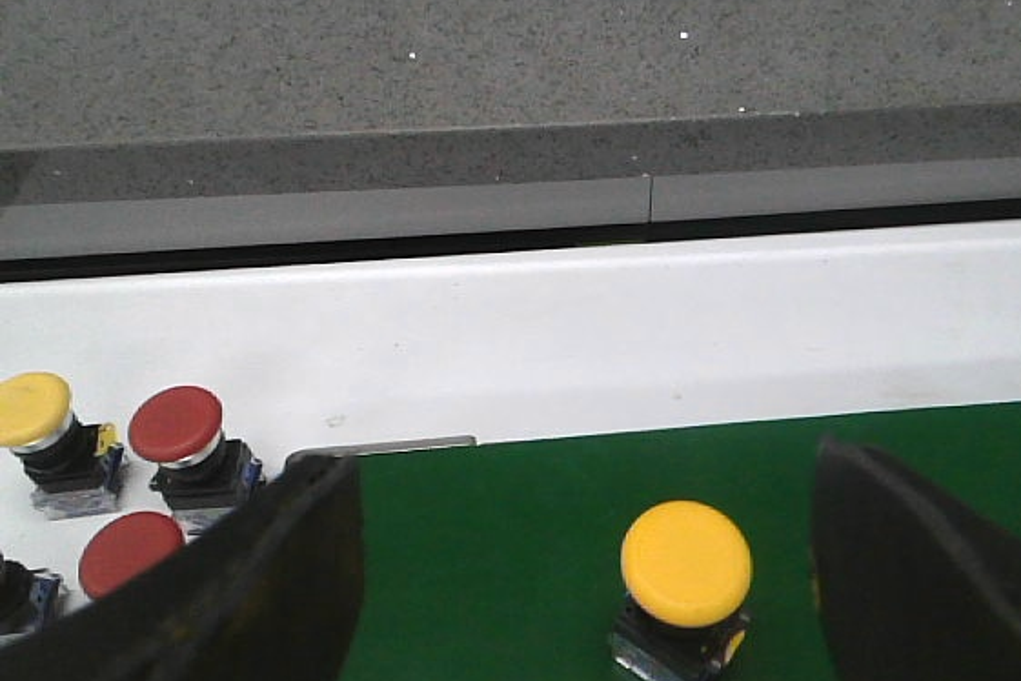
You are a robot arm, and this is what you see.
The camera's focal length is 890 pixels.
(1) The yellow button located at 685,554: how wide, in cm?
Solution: Around 3.8 cm, I'd say.
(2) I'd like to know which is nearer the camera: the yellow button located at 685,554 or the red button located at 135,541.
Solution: Going with the yellow button.
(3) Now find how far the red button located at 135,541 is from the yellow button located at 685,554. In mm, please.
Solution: approx 214 mm
